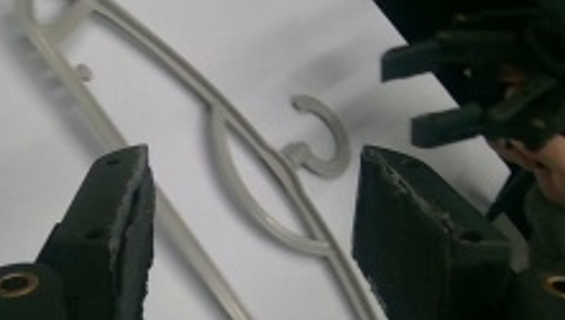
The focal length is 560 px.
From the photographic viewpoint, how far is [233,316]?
0.288 meters

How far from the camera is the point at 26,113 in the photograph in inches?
10.48

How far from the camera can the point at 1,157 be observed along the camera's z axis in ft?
0.815

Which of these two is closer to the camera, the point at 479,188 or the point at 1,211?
the point at 1,211

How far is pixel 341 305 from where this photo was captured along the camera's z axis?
0.347m

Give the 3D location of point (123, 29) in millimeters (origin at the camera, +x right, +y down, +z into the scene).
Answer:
(-96, -79, 323)

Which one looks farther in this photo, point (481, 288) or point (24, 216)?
point (24, 216)

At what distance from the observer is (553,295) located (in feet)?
0.228

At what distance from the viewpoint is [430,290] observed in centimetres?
7.7

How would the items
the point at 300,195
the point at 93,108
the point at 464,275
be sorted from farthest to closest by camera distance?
the point at 300,195, the point at 93,108, the point at 464,275

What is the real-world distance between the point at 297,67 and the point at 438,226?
0.358 meters

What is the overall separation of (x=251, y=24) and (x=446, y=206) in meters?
0.354

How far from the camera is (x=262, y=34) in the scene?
0.417 metres

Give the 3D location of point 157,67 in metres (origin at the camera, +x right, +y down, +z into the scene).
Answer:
(-0.078, -0.057, 0.337)

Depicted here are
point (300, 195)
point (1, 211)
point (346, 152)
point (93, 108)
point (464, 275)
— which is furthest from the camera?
point (346, 152)

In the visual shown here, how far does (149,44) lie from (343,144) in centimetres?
16.1

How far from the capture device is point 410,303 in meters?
0.083

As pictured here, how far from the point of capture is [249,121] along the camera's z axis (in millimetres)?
367

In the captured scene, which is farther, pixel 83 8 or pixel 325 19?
pixel 325 19

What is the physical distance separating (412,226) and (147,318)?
0.685 feet

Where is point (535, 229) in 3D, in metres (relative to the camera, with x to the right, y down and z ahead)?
(0.179, 0.049, 0.425)

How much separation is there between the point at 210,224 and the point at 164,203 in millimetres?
31
